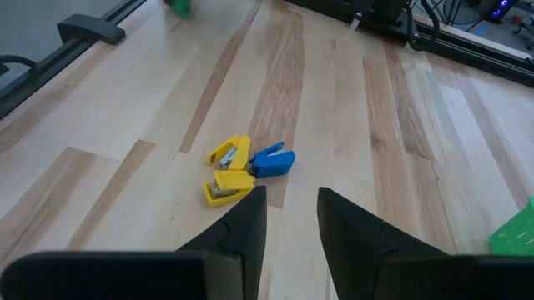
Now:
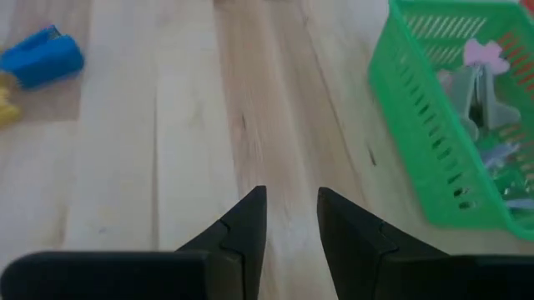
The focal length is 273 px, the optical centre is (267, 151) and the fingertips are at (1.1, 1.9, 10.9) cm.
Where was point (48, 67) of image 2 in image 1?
[276, 168]
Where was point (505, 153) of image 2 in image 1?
out of view
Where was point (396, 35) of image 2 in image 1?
[528, 219]
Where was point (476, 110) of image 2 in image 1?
out of view
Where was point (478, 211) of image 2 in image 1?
out of view
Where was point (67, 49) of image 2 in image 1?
[289, 160]
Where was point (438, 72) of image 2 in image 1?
out of view
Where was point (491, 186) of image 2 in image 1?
out of view
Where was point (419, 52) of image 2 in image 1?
out of view
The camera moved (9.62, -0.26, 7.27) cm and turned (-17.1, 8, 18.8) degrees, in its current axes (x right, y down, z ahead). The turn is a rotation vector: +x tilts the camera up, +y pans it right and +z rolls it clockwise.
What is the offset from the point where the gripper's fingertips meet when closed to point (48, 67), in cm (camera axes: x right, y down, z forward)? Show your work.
Same point in image 1: (276, 168)
Lens distortion: small
With the camera's turn undone = (276, 168) rotated by (17.1, -8, -18.8) degrees = (229, 89)
Shift in x = 229 - 48 = 181 px
Pixels from centre = 229 - 267 = -38 px
Depth = (focal length * move right - pixels from centre * move ahead) / shift = (273 * 9.62 - (-38) * 7.27) / 181 = (2626.26 - (-276.26)) / 181 = 2902.52 / 181 = 16.0 cm
Right of the camera ≈ -13.0 cm
Down from the camera ≈ -5.0 cm
Offset = (right, down, depth) - fingertips = (-13.0, -5.0, 16.0) - (1.1, 1.9, 10.9) = (-14.1, -6.9, 5.1) cm
Between the fingers? no
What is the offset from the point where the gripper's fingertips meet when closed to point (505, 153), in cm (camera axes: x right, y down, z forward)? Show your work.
Same point in image 1: out of view, so can't triangulate
Depth by eye ≈ 17.4 cm
Right of the camera = (x - centre x) * depth / focal length = (505 - 267) * 17.4 / 273 = 15.2 cm
Down from the camera = (y - centre y) * depth / focal length = (153 - 151) * 17.4 / 273 = 0.1 cm
Offset = (right, down, depth) - fingertips = (15.2, 0.1, 17.4) - (1.1, 1.9, 10.9) = (14.1, -1.8, 6.5) cm
Between the fingers? no
